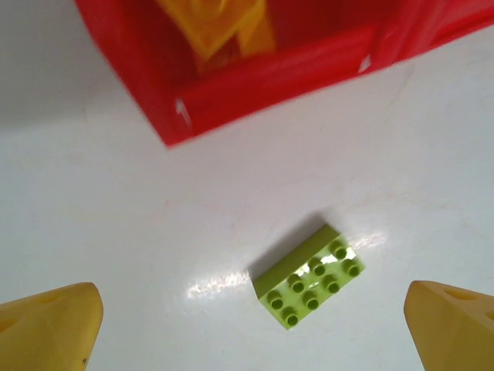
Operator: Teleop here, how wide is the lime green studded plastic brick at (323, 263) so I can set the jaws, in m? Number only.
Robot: 0.04
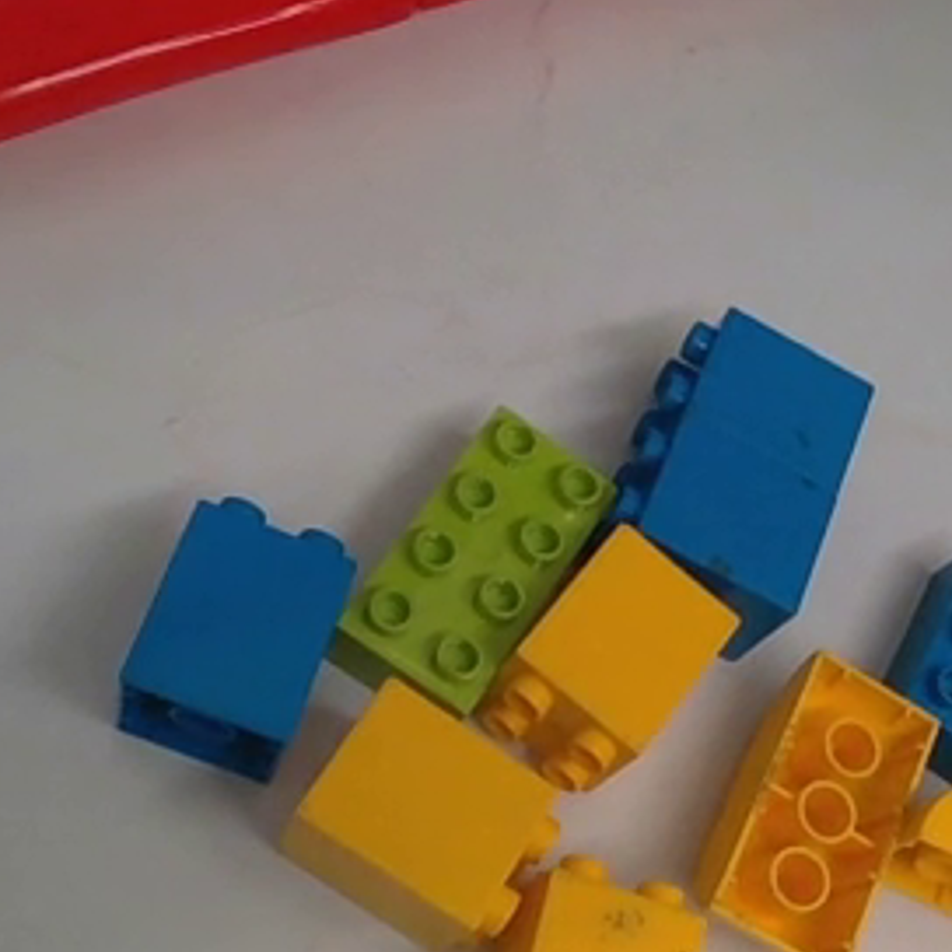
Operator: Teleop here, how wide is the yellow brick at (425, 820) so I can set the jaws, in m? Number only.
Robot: 0.04
